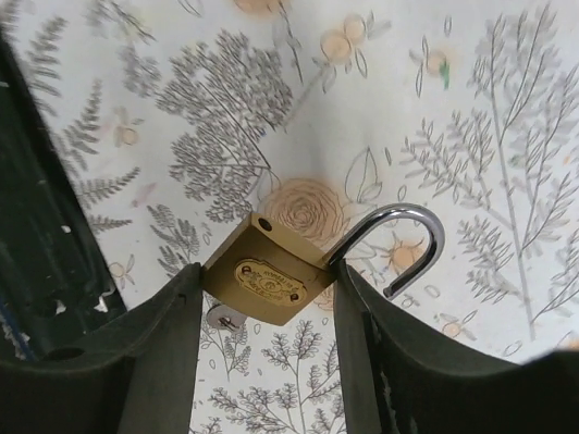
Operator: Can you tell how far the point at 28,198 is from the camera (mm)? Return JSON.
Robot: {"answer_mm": 216}
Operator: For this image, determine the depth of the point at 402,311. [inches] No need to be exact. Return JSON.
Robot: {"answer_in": 4}
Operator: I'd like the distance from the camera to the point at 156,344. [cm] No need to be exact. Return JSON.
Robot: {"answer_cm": 8}
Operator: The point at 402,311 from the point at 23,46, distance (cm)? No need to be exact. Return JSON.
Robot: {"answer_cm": 20}
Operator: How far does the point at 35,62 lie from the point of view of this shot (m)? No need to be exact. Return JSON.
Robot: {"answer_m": 0.19}
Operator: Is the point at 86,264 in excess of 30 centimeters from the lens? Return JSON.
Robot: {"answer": false}
